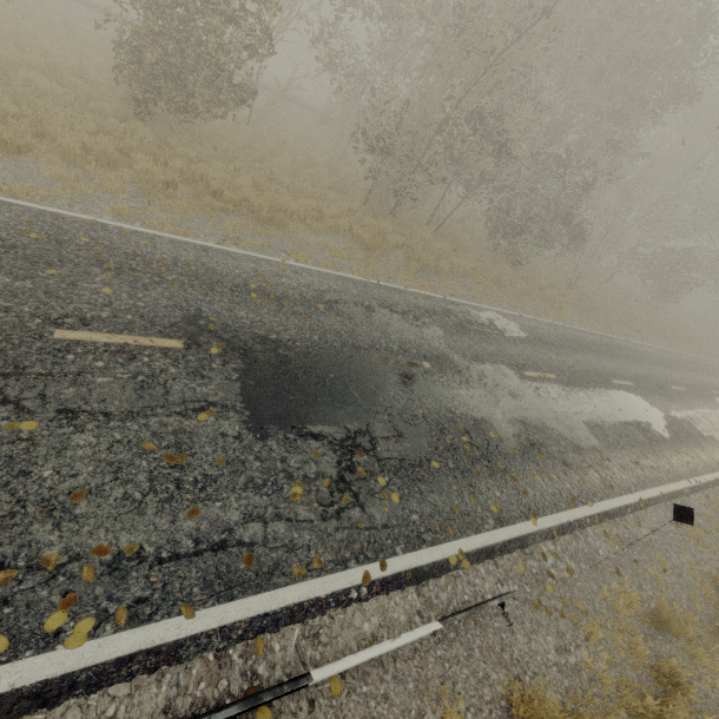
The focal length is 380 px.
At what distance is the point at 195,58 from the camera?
12.1 m

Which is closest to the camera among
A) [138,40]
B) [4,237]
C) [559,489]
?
[4,237]

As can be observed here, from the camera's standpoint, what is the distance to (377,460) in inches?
224

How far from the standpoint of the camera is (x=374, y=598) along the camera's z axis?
4.35 meters

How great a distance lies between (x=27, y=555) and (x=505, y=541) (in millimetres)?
5680

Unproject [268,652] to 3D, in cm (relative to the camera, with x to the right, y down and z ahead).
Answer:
(-86, 275, 359)

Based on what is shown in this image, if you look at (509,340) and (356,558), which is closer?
(356,558)

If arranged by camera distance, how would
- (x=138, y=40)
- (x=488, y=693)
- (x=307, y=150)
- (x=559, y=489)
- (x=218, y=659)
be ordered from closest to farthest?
(x=218, y=659), (x=488, y=693), (x=559, y=489), (x=138, y=40), (x=307, y=150)

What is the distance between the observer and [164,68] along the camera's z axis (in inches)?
470

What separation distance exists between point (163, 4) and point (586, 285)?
25984mm

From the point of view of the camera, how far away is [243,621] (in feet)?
11.8

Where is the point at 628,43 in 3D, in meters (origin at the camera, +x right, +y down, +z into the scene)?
(10.15, -11.94, 13.94)

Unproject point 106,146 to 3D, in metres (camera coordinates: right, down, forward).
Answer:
(-6.18, -5.20, 9.27)

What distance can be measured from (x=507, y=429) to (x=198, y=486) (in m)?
6.03

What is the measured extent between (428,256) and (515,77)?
26.0ft

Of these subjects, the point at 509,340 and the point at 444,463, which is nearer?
the point at 444,463

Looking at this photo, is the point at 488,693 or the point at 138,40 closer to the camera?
the point at 488,693

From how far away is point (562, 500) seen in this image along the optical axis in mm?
6975

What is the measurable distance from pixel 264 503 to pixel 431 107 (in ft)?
46.4

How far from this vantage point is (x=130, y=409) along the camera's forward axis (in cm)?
458

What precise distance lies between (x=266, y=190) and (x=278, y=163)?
14.8ft

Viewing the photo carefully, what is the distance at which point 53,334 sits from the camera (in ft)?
16.0

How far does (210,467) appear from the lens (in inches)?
177
